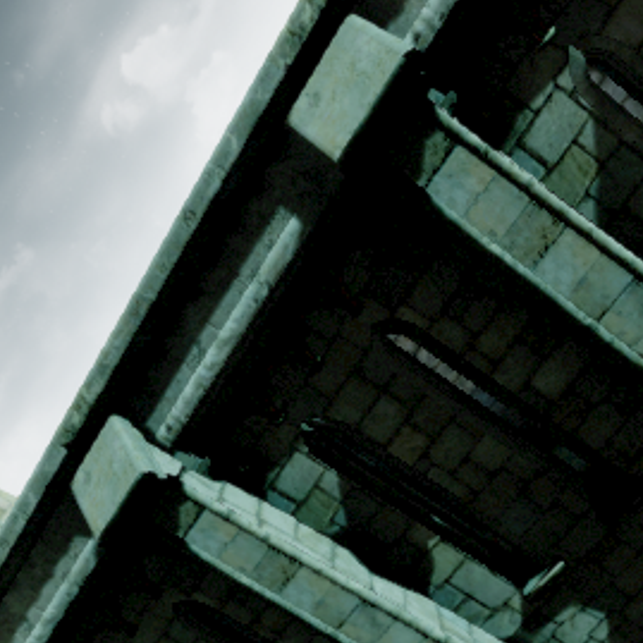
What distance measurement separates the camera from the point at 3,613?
21.1 ft

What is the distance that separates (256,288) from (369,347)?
1020 millimetres

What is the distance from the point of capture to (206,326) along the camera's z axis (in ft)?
19.2

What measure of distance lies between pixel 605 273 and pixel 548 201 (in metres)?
0.66

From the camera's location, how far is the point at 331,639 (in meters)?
6.13

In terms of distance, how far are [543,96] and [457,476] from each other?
2862 millimetres

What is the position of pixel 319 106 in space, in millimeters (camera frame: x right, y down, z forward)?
(-18, -1281, 5271)

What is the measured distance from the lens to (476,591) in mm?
6555

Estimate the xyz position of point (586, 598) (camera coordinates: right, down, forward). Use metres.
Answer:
(2.40, 2.50, 6.55)

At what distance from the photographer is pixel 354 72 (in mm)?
5130

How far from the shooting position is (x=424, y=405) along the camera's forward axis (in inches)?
244

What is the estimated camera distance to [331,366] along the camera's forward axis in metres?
6.14

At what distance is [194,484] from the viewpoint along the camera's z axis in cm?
595

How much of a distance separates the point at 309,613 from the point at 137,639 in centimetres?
183

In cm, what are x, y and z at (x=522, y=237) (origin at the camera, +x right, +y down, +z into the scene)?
(136, -50, 546)

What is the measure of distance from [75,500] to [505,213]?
400 centimetres

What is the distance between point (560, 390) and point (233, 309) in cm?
266

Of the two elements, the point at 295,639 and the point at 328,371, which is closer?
the point at 328,371

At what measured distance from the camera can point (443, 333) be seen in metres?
6.08
